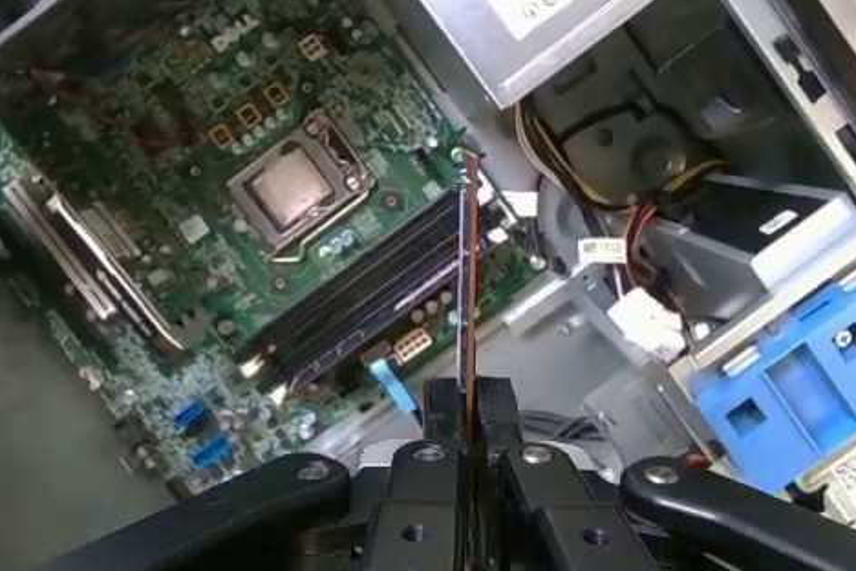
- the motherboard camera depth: 15.3 inches.
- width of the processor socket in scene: 2.6 inches.
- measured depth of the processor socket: 15.1 inches.
